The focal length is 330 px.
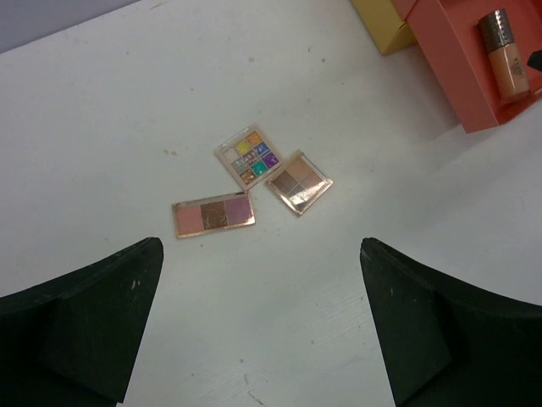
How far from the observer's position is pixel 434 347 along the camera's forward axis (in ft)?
0.268

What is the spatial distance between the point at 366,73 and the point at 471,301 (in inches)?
19.11

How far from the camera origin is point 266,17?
0.499 metres

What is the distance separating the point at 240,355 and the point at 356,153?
314 millimetres

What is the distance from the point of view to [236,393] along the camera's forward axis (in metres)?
0.406

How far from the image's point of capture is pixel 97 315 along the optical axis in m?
0.097

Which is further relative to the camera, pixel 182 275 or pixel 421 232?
pixel 421 232

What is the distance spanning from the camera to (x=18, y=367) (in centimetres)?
6.8

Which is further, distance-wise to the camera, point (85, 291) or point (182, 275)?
point (182, 275)

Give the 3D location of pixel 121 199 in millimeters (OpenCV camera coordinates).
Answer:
(-201, -11, 437)

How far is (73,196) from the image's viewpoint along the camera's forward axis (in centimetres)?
43.3

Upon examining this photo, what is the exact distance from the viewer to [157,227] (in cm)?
43.4

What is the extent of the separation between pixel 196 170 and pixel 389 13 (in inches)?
13.22

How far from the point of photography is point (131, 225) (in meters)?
0.432

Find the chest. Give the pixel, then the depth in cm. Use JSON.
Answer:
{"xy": [383, 25], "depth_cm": 46.4}

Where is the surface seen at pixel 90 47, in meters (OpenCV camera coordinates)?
(-0.263, -0.230, 0.469)

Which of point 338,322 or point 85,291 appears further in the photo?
point 338,322

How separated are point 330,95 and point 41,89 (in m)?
0.406
